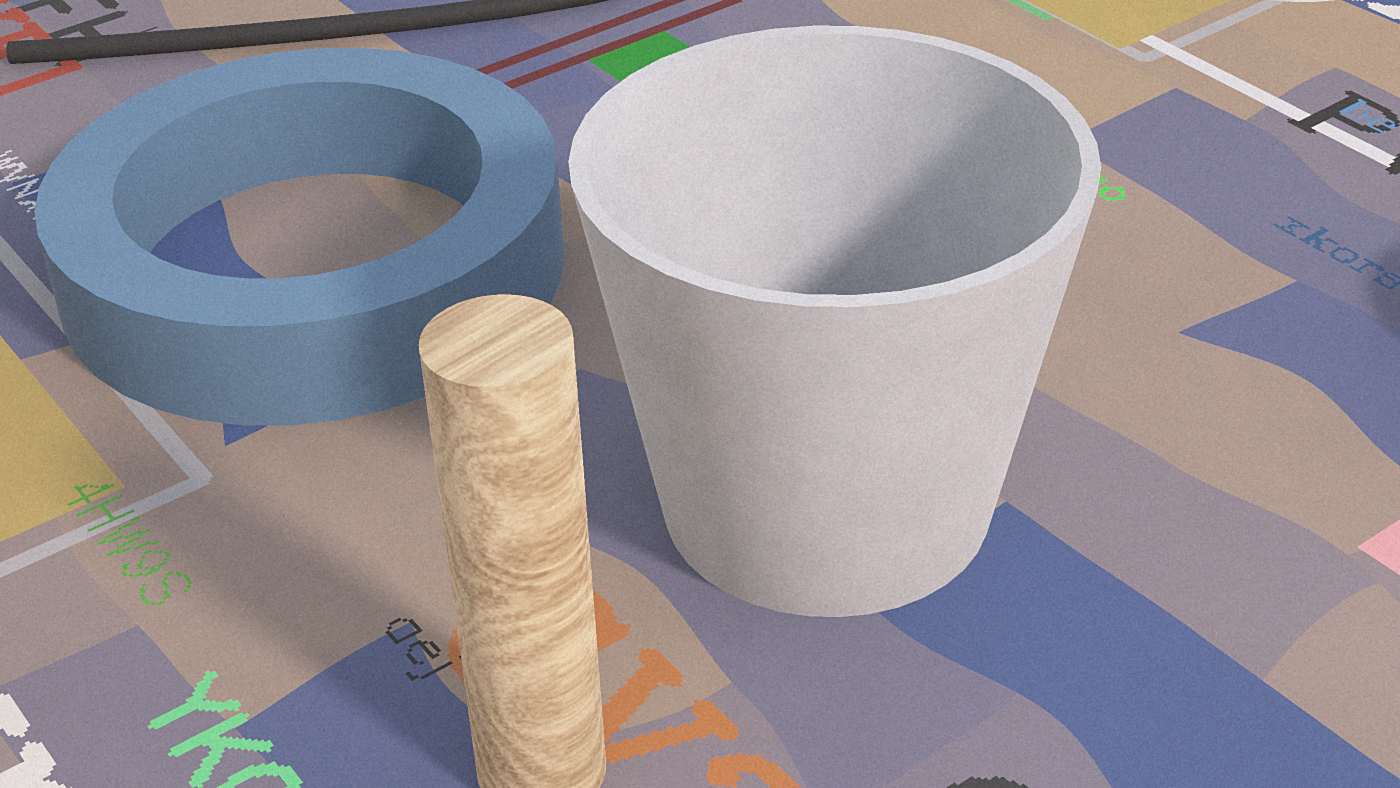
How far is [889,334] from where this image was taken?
303 millimetres

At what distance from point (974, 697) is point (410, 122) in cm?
19.5

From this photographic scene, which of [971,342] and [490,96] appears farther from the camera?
[490,96]

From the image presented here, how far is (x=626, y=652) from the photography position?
1.144 ft

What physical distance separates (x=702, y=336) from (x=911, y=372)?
32 mm

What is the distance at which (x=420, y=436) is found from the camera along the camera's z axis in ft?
1.297

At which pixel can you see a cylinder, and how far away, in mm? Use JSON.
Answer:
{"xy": [517, 538], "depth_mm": 284}

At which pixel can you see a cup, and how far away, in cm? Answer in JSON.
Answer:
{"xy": [832, 392], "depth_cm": 31.1}

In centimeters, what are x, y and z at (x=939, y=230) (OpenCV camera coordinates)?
(4.3, -3.0, 37.2)

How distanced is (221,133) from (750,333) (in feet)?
0.637

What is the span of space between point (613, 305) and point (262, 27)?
0.736ft

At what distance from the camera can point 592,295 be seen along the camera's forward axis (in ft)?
1.413

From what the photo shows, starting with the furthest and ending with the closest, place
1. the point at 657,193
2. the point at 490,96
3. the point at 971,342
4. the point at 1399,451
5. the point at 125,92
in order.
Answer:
the point at 125,92 → the point at 490,96 → the point at 1399,451 → the point at 657,193 → the point at 971,342

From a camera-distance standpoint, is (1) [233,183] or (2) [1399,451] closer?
(2) [1399,451]

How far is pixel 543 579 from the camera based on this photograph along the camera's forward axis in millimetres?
290

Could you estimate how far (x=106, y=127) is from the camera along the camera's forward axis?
1.452 feet

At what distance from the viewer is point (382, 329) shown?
0.391 metres

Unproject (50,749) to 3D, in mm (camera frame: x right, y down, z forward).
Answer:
(-106, 58, 334)

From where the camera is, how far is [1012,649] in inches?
13.66
